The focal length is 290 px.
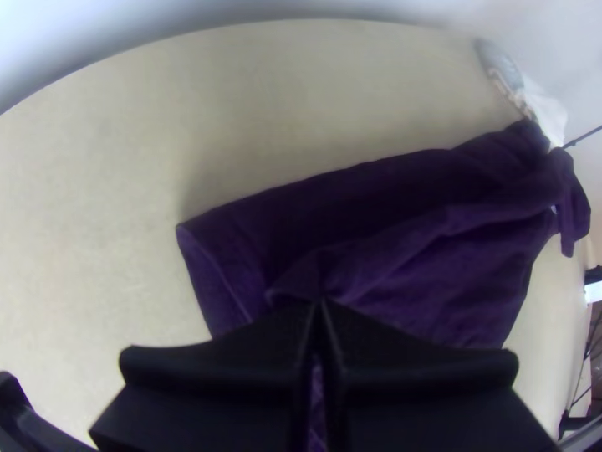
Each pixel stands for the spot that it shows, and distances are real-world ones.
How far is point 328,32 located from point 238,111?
16.6cm

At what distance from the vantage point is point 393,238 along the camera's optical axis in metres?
0.17

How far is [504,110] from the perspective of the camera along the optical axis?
41.8 centimetres

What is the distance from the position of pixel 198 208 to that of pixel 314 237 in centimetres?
6.8

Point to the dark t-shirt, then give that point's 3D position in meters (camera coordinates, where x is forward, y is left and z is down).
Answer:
(404, 243), at (0.170, -0.063, 0.011)

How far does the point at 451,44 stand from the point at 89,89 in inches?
22.37

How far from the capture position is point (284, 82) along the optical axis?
0.21 meters

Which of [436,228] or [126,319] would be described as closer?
[126,319]

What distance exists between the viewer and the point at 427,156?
22.3 cm

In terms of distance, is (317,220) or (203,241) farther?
(317,220)

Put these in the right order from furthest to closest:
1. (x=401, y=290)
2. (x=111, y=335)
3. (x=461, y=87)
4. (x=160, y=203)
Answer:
(x=461, y=87), (x=401, y=290), (x=160, y=203), (x=111, y=335)

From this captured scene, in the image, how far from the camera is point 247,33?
21.5 cm

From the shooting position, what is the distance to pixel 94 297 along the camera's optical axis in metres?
0.12

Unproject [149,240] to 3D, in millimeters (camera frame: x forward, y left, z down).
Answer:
(141, 82, 8)

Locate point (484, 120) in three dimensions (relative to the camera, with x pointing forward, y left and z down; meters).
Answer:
(0.351, -0.275, -0.163)

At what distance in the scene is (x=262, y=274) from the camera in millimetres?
138

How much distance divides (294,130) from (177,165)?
3.41 inches

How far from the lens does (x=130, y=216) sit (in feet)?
0.46
